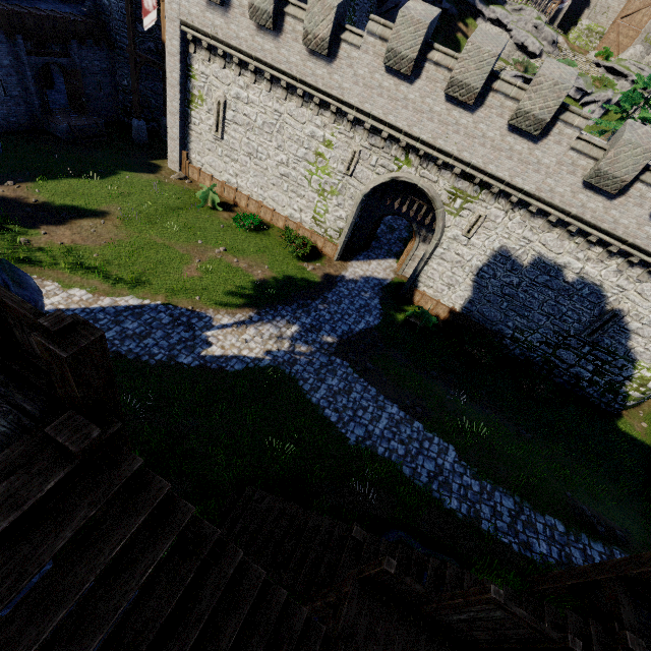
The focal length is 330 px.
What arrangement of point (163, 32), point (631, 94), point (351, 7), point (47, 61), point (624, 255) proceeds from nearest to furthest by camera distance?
point (624, 255), point (47, 61), point (163, 32), point (631, 94), point (351, 7)

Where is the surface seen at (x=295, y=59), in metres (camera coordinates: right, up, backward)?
(-1.47, 13.04, -15.96)

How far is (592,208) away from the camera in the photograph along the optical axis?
47.2ft

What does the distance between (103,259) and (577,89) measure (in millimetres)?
48502

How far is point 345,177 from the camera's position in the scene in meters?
18.6

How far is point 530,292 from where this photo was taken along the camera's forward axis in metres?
17.9

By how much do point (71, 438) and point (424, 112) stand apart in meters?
17.6

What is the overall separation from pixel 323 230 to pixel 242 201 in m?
6.14

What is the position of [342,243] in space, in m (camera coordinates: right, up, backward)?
(1.07, 5.21, -20.70)

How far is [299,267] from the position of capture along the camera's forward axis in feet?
65.4

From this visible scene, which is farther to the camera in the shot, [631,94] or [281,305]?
[631,94]

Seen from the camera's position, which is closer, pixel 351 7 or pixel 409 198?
pixel 409 198

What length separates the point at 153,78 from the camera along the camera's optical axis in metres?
23.7

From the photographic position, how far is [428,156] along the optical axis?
16.3 m

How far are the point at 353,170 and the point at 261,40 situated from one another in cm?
749

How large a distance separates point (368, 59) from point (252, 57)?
6282 millimetres

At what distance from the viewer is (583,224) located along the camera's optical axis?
14945 millimetres

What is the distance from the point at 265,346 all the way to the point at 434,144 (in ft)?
40.6

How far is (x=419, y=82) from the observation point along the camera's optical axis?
14.4m

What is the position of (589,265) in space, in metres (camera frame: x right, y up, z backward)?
(13.01, 2.93, -16.05)

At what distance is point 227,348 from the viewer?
1417cm

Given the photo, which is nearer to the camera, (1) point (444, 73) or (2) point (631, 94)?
(1) point (444, 73)

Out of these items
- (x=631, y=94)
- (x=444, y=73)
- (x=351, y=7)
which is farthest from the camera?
(x=351, y=7)
